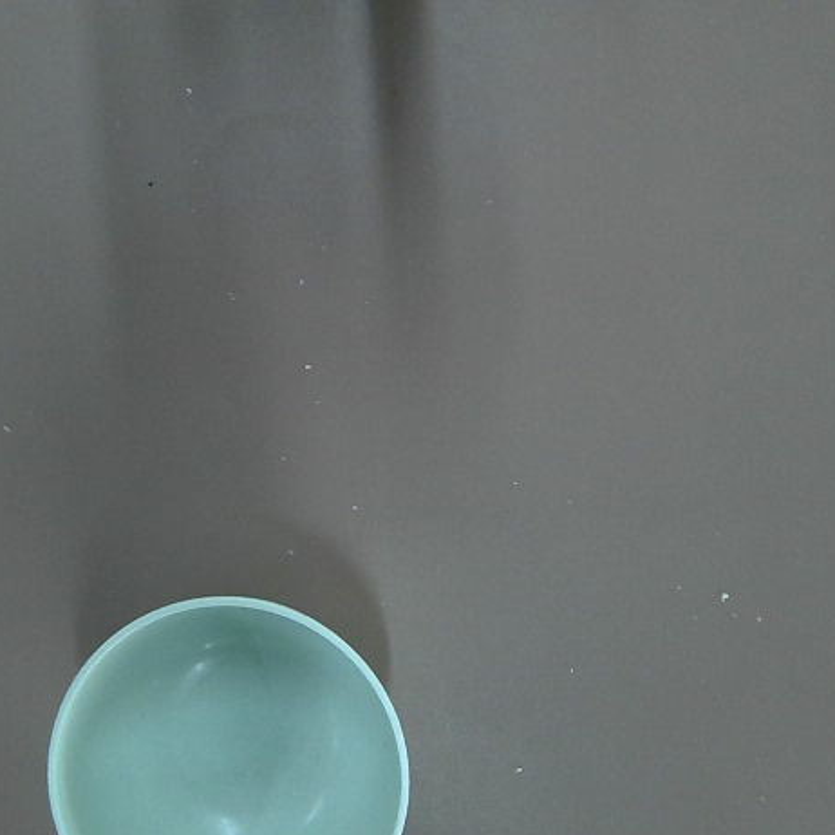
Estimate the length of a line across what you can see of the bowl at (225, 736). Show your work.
True size ~ 13.0 cm
Opposite edges: (53, 731), (400, 731)
Size in the image = 400 - 53 = 347 px
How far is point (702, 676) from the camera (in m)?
0.36
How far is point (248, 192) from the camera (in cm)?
36.2
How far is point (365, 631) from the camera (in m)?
0.36
